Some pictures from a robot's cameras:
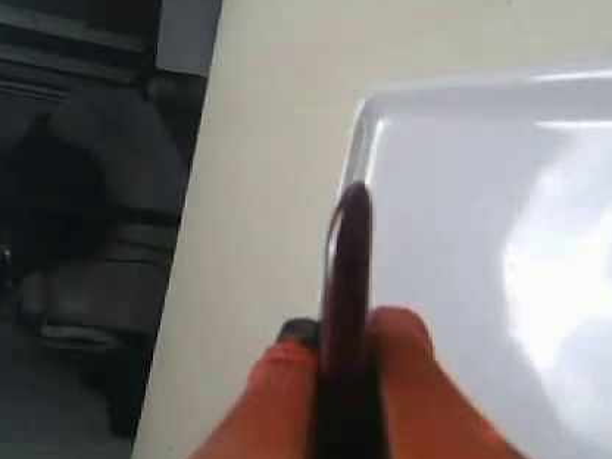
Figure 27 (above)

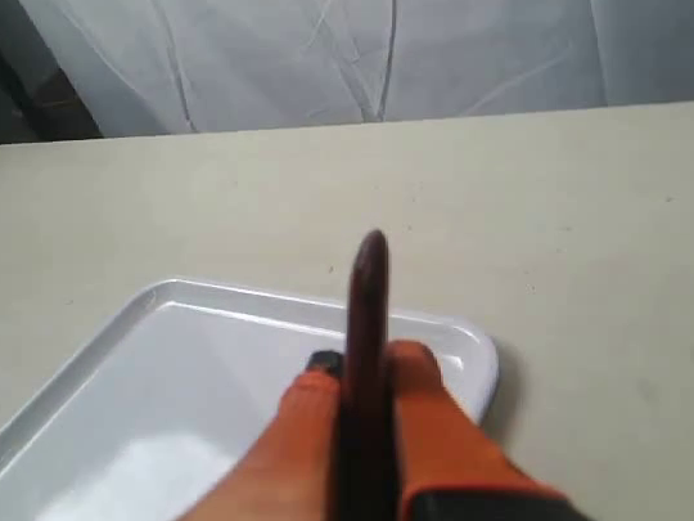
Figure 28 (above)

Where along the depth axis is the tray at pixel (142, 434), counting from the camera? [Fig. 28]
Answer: Around 342 millimetres.
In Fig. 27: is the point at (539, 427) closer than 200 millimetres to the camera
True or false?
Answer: false
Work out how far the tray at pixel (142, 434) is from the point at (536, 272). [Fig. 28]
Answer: Straight line: 223 millimetres.
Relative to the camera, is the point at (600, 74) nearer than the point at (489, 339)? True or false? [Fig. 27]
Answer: true
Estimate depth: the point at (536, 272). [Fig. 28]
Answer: The point at (536, 272) sits about 328 millimetres away.
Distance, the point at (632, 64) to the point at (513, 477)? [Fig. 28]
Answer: Approximately 521 millimetres.
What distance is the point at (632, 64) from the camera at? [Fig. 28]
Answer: About 513 millimetres from the camera.
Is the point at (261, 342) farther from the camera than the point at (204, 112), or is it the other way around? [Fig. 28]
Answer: The farther one is the point at (204, 112).
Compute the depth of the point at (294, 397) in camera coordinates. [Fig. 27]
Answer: 93 millimetres from the camera.
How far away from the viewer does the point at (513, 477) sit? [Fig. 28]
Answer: Estimated at 76 millimetres.
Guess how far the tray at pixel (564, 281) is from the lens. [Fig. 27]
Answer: 247 millimetres.
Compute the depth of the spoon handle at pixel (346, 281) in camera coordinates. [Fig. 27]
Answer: 96 millimetres or so.
